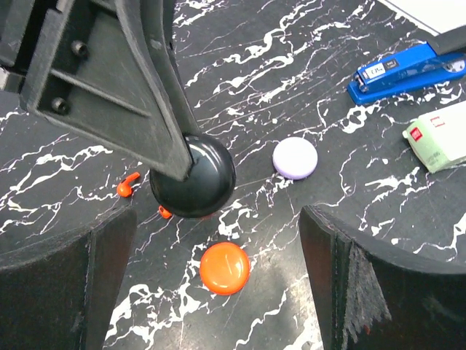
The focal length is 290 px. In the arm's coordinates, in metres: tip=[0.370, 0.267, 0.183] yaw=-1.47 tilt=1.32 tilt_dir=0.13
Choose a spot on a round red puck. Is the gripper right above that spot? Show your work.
Round red puck: at (224, 267)
Spot straight below the gripper: (220, 215)
Offset right in the image ≈ -0.013 m
Offset up in the image ≈ -0.010 m
Image right, in the arm's axes = (cos(yaw), sin(yaw)) = (cos(-1.47), sin(-1.47)) = (0.101, -0.995)
Image up, in the arm's axes = (-sin(yaw), cos(yaw)) = (0.995, 0.101)
Move = offset right · image right + offset up · image up = -0.013 · (0.101, -0.995) + (-0.010) · (0.995, 0.101) = (-0.011, 0.012) m
Goal = tip + move = (0.370, 0.267) + (-0.011, 0.012) = (0.359, 0.279) m
Length of the move = √((-0.011)² + 0.012²) = 0.016 m
Lined up (within 0.02 m)? 0.016 < 0.02, so yes
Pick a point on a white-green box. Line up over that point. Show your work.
White-green box: at (437, 134)
Spot straight below the gripper: (220, 215)
Offset right in the image ≈ 0.209 m
Offset up in the image ≈ 0.113 m
Image right, in the arm's axes = (cos(yaw), sin(yaw)) = (cos(-1.47), sin(-1.47)) = (0.101, -0.995)
Image up, in the arm's axes = (-sin(yaw), cos(yaw)) = (0.995, 0.101)
Move = offset right · image right + offset up · image up = 0.209 · (0.101, -0.995) + 0.113 · (0.995, 0.101) = (0.134, -0.197) m
Goal = tip + move = (0.370, 0.267) + (0.134, -0.197) = (0.504, 0.070) m
Length of the move = √(0.134² + (-0.197)²) = 0.238 m
Lined up before the move (within 0.02 m)? 0.238 ≥ 0.02, so no
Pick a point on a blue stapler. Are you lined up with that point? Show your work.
Blue stapler: at (408, 69)
Spot straight below the gripper: (220, 215)
Offset right in the image ≈ 0.202 m
Offset up in the image ≈ 0.201 m
Image right, in the arm's axes = (cos(yaw), sin(yaw)) = (cos(-1.47), sin(-1.47)) = (0.101, -0.995)
Image up, in the arm's axes = (-sin(yaw), cos(yaw)) = (0.995, 0.101)
Move = offset right · image right + offset up · image up = 0.202 · (0.101, -0.995) + 0.201 · (0.995, 0.101) = (0.220, -0.181) m
Goal = tip + move = (0.370, 0.267) + (0.220, -0.181) = (0.590, 0.086) m
Length of the move = √(0.220² + (-0.181)²) = 0.285 m
Lined up (within 0.02 m)? 0.285 ≥ 0.02, so no
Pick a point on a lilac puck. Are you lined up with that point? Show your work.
Lilac puck: at (295, 157)
Spot straight below the gripper: (220, 215)
Offset right in the image ≈ 0.066 m
Offset up in the image ≈ 0.104 m
Image right, in the arm's axes = (cos(yaw), sin(yaw)) = (cos(-1.47), sin(-1.47)) = (0.101, -0.995)
Image up, in the arm's axes = (-sin(yaw), cos(yaw)) = (0.995, 0.101)
Move = offset right · image right + offset up · image up = 0.066 · (0.101, -0.995) + 0.104 · (0.995, 0.101) = (0.110, -0.055) m
Goal = tip + move = (0.370, 0.267) + (0.110, -0.055) = (0.480, 0.212) m
Length of the move = √(0.110² + (-0.055)²) = 0.123 m
Lined up (within 0.02 m)? 0.123 ≥ 0.02, so no
